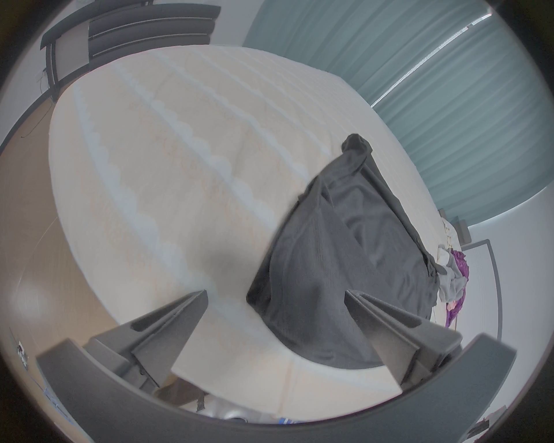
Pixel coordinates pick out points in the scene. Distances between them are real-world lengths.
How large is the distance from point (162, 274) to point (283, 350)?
0.11m

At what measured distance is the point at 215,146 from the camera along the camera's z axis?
127mm

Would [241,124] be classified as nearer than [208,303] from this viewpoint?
No

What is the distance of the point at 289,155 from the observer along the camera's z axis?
0.555 feet

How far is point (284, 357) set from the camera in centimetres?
9.7

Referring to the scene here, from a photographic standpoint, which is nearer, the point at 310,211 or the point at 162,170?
the point at 162,170

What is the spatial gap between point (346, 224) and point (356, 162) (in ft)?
0.36

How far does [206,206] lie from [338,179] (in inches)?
6.51

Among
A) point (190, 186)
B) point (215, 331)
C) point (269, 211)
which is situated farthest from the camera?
point (269, 211)

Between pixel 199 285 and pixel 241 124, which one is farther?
pixel 241 124

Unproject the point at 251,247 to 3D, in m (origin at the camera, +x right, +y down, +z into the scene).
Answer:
(-0.020, 0.021, 0.116)

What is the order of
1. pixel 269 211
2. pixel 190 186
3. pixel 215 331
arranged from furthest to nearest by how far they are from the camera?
1. pixel 269 211
2. pixel 190 186
3. pixel 215 331

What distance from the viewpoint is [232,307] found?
95mm

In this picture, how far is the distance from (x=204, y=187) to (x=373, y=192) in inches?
10.75

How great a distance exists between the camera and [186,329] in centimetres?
6.2

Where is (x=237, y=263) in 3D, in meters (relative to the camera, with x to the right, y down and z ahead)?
(-0.029, 0.032, 0.107)

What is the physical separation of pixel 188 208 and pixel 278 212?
0.08 m

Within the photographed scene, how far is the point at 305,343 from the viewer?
4.15 inches

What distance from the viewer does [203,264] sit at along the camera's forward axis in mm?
96

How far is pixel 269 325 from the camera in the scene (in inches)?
3.99

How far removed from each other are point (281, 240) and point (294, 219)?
25mm

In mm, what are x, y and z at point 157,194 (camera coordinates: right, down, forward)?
(-90, -20, 93)

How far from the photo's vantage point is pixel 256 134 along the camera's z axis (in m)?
0.16
